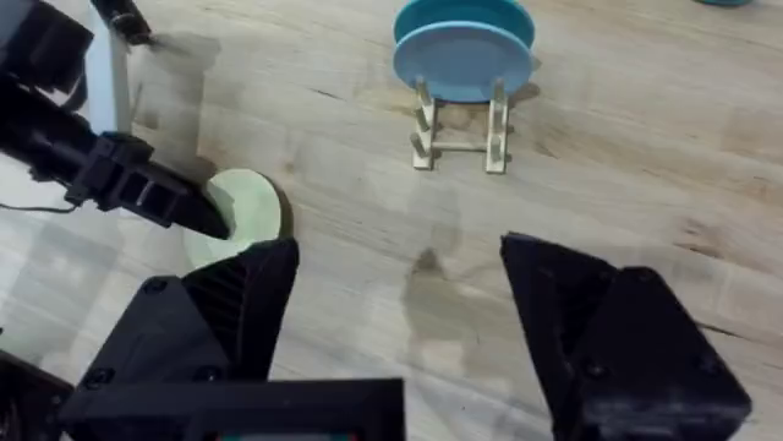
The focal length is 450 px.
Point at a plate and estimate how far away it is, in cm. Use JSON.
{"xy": [463, 54], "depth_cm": 35.2}
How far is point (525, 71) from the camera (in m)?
0.359
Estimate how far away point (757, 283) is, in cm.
37.0
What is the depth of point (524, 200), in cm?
41.2
